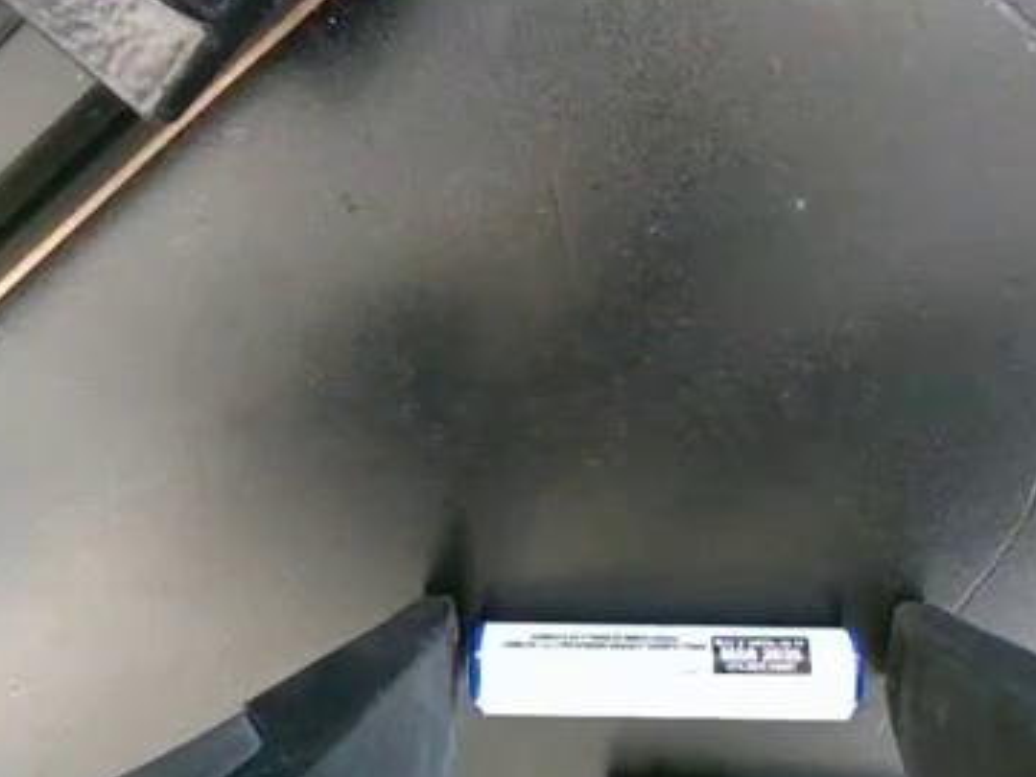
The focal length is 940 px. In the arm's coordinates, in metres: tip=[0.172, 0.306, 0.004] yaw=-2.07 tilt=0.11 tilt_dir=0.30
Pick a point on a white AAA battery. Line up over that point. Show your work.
White AAA battery: at (666, 669)
Where the gripper would land: (675, 642)
Offset right in the image ≈ -0.001 m
Offset up in the image ≈ -0.003 m
Image right, in the arm's axes = (cos(yaw), sin(yaw)) = (cos(-2.07), sin(-2.07)) = (-0.479, -0.878)
Image up, in the arm's axes = (-sin(yaw), cos(yaw)) = (0.878, -0.479)
Move = offset right × image right + offset up × image up = -0.001 × (-0.479, -0.878) + (-0.003) × (0.878, -0.479) = (-0.002, 0.002) m
Goal = tip + move = (0.172, 0.306) + (-0.002, 0.002) = (0.170, 0.308) m
Distance to move = √((-0.002)² + 0.002²) = 0.003 m
Lined up before moving (within 0.02 m)? 0.003 < 0.02, so yes
